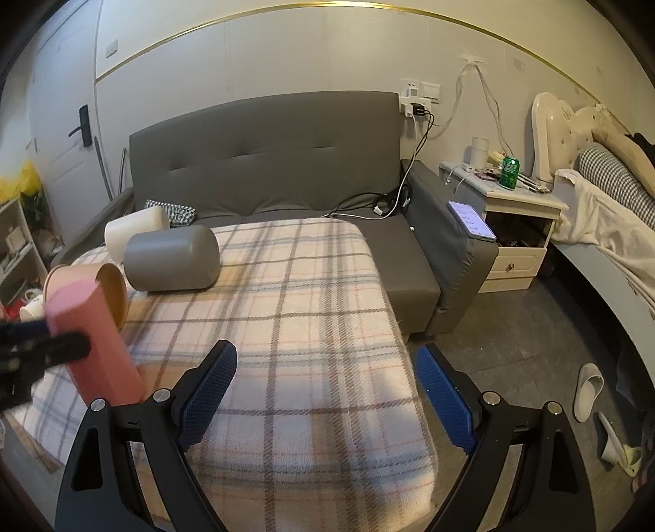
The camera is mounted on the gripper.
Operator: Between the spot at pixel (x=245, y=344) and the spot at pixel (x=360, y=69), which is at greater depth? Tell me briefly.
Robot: The spot at pixel (x=360, y=69) is further.
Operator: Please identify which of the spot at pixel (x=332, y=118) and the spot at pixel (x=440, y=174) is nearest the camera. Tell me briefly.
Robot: The spot at pixel (x=332, y=118) sits closer.
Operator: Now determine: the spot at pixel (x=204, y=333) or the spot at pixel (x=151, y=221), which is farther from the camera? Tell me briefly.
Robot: The spot at pixel (x=151, y=221), I'd say.
